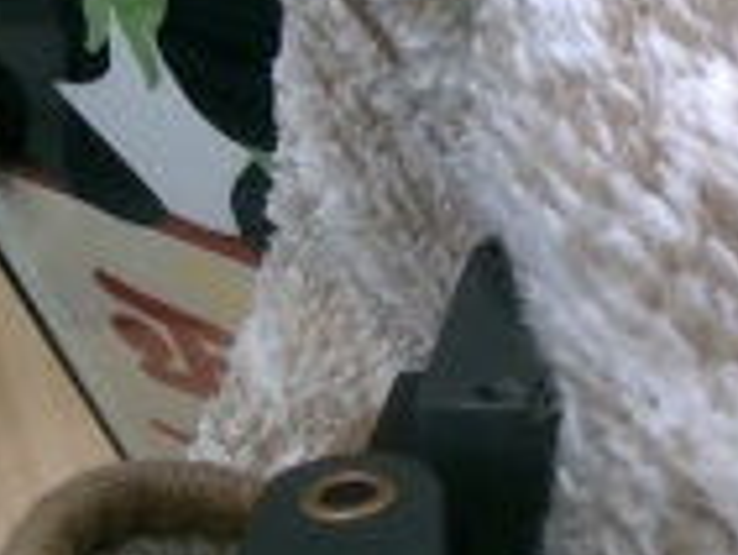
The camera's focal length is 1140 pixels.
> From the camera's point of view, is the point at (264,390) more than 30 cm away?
No.
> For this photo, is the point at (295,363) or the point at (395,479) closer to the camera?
The point at (395,479).
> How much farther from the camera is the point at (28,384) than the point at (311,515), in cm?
35.7 cm.
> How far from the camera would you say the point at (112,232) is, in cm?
25.7 cm.
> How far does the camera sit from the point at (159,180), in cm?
23.0 cm.
